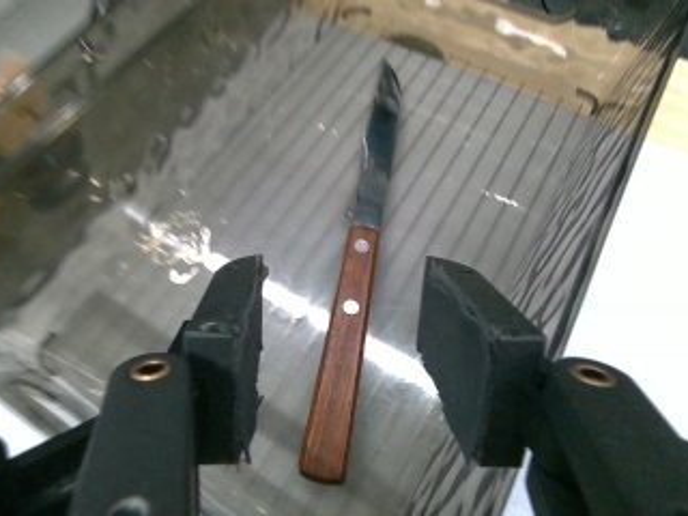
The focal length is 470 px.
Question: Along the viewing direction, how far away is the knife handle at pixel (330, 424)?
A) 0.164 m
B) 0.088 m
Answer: A)

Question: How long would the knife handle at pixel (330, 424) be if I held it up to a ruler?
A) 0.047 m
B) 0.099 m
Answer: B)

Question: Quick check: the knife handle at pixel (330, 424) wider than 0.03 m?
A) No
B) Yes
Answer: A)

